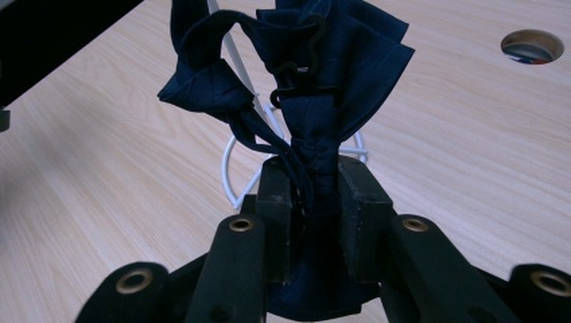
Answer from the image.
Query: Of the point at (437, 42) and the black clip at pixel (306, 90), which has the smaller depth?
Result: The black clip at pixel (306, 90).
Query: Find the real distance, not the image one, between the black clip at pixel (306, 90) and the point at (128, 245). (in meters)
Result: 0.260 m.
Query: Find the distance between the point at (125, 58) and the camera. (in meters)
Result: 0.434 m.
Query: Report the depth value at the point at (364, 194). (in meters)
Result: 0.077 m.
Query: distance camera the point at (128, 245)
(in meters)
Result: 0.274 m.
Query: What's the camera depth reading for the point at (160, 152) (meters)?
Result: 0.323 m.
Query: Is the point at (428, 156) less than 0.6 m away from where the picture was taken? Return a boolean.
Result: True
